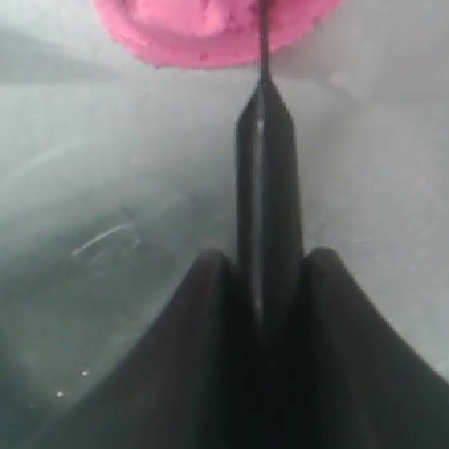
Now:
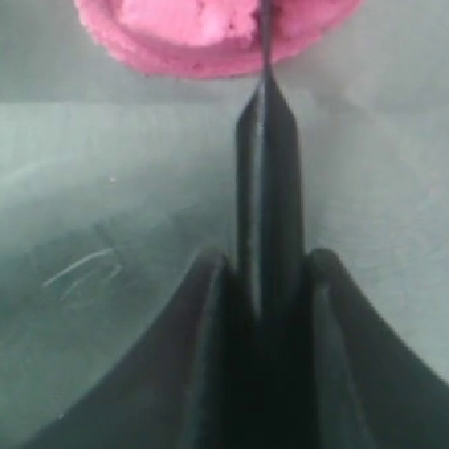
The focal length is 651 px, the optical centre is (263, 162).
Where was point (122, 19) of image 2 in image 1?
[136, 15]
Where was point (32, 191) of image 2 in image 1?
[60, 170]
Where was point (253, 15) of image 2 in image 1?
[251, 8]
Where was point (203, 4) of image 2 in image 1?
[207, 0]
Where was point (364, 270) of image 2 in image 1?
[357, 246]
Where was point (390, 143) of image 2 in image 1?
[380, 131]
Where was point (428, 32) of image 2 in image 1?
[416, 30]
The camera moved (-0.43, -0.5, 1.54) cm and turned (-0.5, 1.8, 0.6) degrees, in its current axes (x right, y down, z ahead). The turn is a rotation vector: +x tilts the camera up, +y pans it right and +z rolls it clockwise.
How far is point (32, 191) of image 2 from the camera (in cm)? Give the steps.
In image 1: (60, 170)
Lens distortion: small
Without the rotation = (60, 170) rotated by (0.5, -1.8, -0.6) degrees = (37, 167)
Shift in y = 167 - 191 = -24 px
Pixels from centre = 167 - 162 = 5 px
Depth = (focal length * move down - pixels from centre * move ahead) / shift = (651 * (-0.5) - 5 * 1.54) / (-24) = (-325.5 - 7.7) / (-24) = -333.2 / (-24) = 13.9 cm
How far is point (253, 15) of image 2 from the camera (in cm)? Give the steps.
In image 1: (251, 8)
Lens distortion: small
Without the rotation = (251, 8) rotated by (0.5, -1.8, -0.6) degrees = (229, 2)
Shift in x = 229 - 253 = -24 px
Pixels from centre = 229 - 263 = -34 px
Depth = (focal length * move right - pixels from centre * move ahead) / shift = (651 * (-0.43) - (-34) * 1.54) / (-24) = (-279.93 - (-52.36)) / (-24) = -227.57 / (-24) = 9.5 cm
